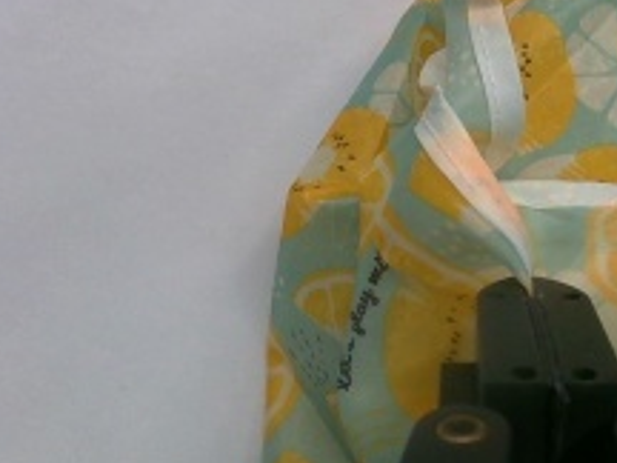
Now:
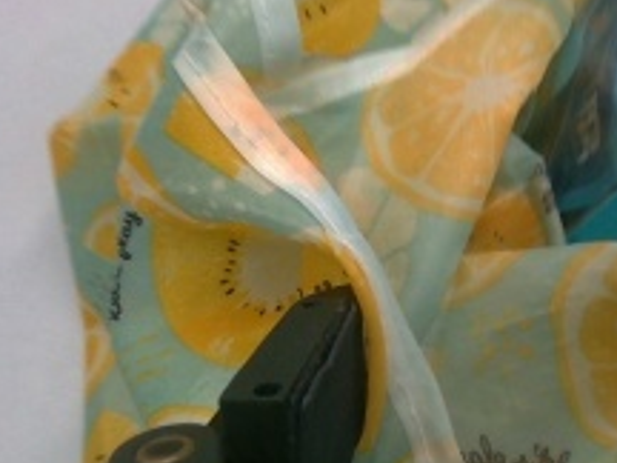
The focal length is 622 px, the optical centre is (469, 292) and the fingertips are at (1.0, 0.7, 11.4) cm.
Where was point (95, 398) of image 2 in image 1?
[276, 437]
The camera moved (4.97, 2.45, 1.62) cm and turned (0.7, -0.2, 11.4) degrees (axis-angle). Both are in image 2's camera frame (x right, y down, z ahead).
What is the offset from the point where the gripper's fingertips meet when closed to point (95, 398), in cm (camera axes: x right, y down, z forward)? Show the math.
In image 1: (276, 437)
Lens distortion: small
Corrected for the turn = (276, 437) rotated by (-0.7, 0.2, -11.4) degrees = (311, 480)
Shift in x = 311 - 95 = 216 px
Pixels from centre = 311 - 469 = -158 px
Depth = (focal length · move right - pixels from centre · move ahead) / shift = (622 · 4.97 - (-158) · 1.62) / 216 = (3091.34 - (-255.96)) / 216 = 3347.3 / 216 = 15.5 cm
Right of the camera = (x - centre x) · depth / focal length = (95 - 469) · 15.5 / 622 = -9.3 cm
Down from the camera = (y - centre y) · depth / focal length = (398 - 292) · 15.5 / 622 = 2.6 cm
Offset = (right, down, depth) - fingertips = (-9.3, 2.6, 15.5) - (1.0, 0.7, 11.4) = (-10.3, 1.9, 4.1) cm
Between the fingers? no
